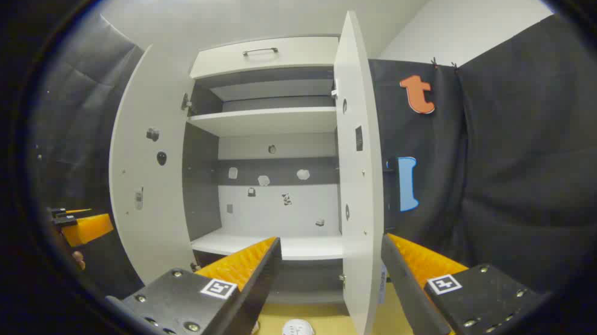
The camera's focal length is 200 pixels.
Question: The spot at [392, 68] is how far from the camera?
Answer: about 36.7in

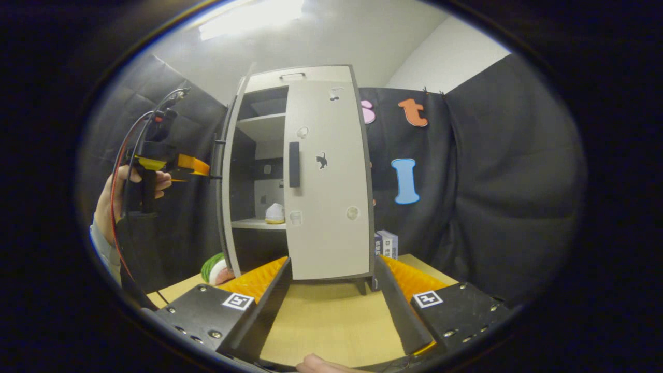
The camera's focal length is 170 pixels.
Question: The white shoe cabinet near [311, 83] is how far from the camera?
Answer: about 21.8in

